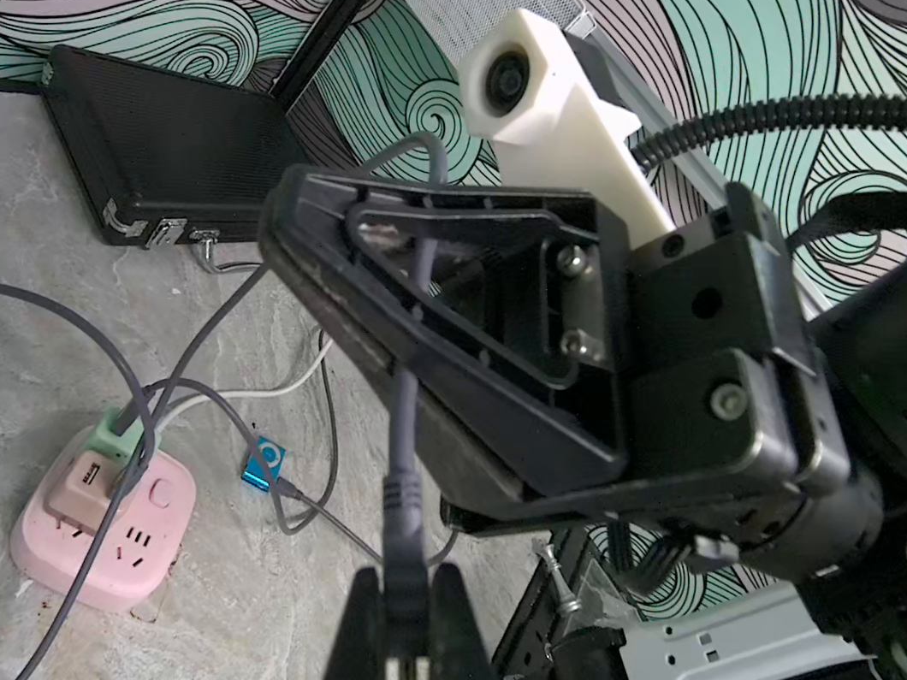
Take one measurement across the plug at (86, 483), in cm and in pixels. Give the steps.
True size ≈ 4.5 cm
Edges: (67, 520), (102, 453)
Apparent size = √((102 − 67)² + (520 − 453)²) = 76 px
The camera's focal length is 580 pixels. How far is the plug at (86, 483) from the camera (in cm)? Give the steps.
Distance = focal length × true size / apparent size = 580 × 4.5 / 76 = 34.3 cm
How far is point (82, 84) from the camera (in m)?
0.568
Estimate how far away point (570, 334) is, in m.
0.120
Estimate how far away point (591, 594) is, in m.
0.712
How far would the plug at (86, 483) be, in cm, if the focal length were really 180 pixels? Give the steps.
Distance = focal length × true size / apparent size = 180 × 4.5 / 76 = 10.7 cm
